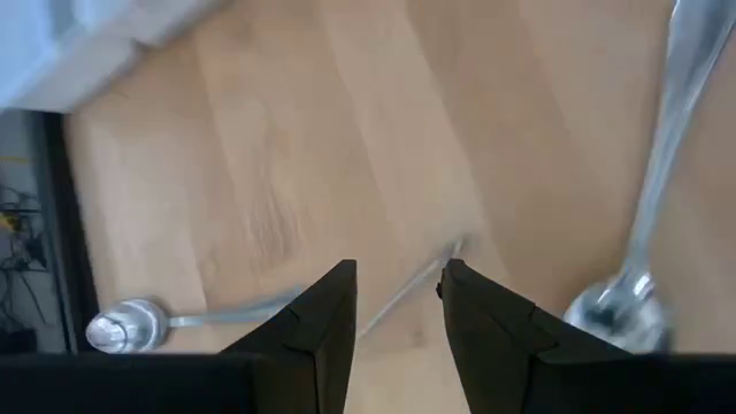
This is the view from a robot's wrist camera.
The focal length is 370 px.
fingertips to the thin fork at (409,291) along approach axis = 69 mm
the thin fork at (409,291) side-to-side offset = 10 mm right
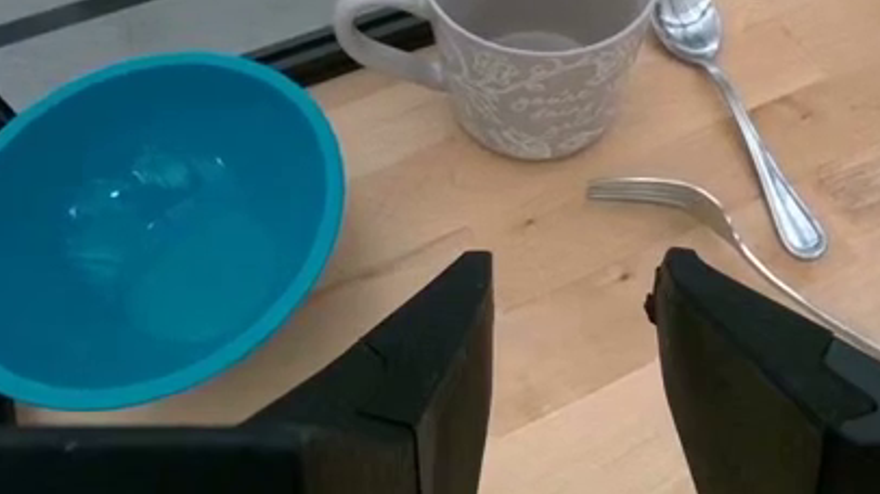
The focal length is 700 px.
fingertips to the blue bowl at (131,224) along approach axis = 191 mm
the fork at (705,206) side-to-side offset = 84 mm right
